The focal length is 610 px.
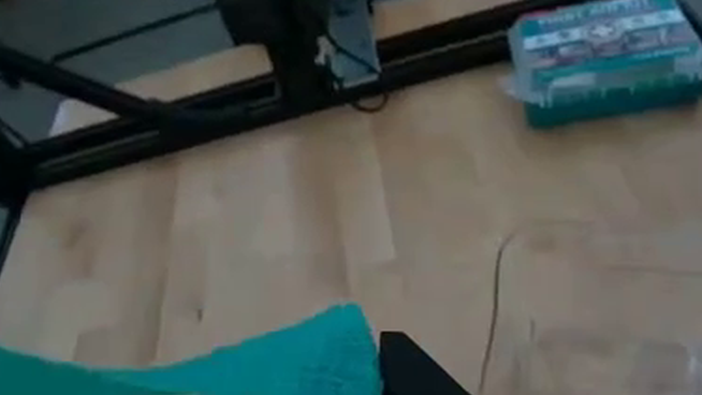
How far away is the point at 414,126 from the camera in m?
0.63

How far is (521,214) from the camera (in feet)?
1.71

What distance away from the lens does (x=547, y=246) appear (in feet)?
1.62

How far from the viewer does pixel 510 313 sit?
1.503 feet

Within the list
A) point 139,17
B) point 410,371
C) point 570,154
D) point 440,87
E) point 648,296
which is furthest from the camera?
point 139,17

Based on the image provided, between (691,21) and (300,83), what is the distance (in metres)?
0.38

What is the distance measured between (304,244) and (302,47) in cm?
21.5

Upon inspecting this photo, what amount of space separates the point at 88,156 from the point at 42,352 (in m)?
0.26

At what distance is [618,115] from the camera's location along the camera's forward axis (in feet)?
1.88

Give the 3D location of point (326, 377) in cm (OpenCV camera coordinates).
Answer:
(-0.3, 2.5, 8.2)

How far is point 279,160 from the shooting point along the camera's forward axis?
0.64m

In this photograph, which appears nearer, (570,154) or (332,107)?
(570,154)

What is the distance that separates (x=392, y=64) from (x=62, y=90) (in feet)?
1.16

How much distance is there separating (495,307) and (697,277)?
141 millimetres

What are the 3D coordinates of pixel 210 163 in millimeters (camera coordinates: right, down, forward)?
(-154, -36, 662)

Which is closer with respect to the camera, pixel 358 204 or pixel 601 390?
pixel 601 390

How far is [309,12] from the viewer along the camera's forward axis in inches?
24.03

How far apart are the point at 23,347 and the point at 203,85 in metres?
0.38

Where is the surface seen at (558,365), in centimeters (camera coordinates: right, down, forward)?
(14.3, 11.7, 42.2)

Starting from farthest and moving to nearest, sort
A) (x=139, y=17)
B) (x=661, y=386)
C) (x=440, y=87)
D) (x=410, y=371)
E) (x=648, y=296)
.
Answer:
(x=139, y=17) > (x=440, y=87) > (x=648, y=296) > (x=661, y=386) > (x=410, y=371)

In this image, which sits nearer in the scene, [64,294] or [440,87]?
[64,294]

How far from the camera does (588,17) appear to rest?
603 millimetres

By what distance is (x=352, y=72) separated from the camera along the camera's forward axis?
2.202ft
